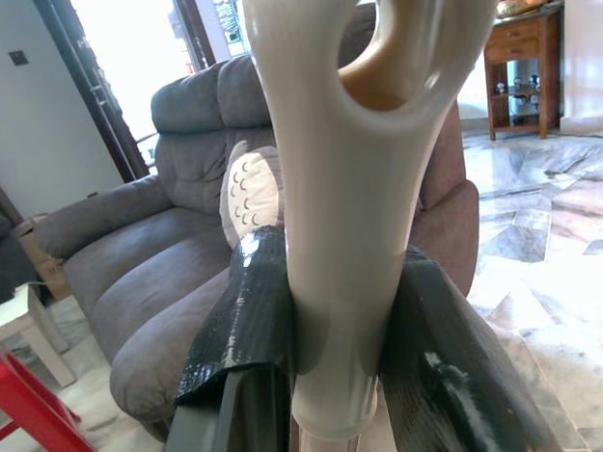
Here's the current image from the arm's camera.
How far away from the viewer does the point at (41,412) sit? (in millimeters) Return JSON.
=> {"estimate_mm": 978}
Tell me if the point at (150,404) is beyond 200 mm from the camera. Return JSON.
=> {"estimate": true}
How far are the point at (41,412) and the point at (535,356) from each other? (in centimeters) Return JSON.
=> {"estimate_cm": 125}
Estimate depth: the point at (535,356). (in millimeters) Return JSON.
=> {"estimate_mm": 999}
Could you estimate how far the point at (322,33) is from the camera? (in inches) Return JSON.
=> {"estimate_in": 3}
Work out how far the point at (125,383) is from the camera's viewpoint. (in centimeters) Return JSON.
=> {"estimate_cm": 60}
